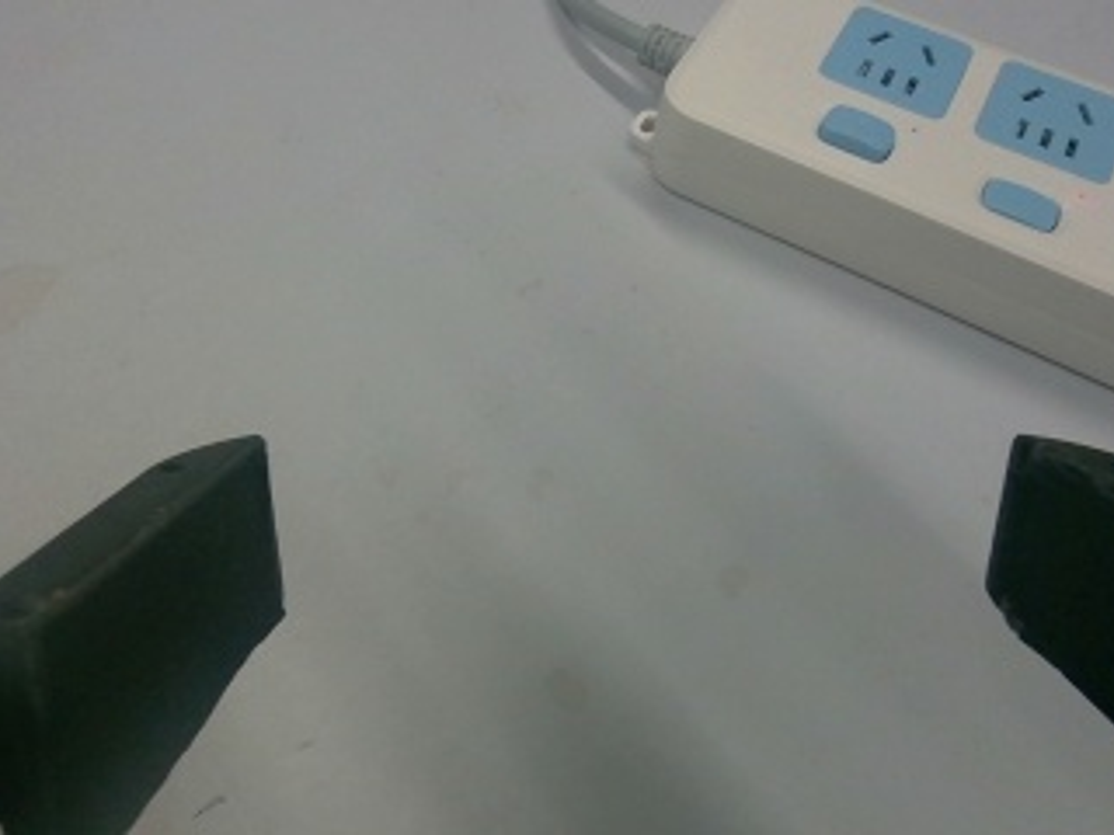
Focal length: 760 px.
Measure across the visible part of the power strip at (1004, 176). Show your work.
Physical span ≈ 7.3 cm
Edges: (944, 312), (1051, 70)
Apparent span = √((1051 - 944)² + (312 - 70)²) = 265 px
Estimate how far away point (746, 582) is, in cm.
16.4
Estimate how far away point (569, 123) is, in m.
0.23
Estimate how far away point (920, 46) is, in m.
0.20
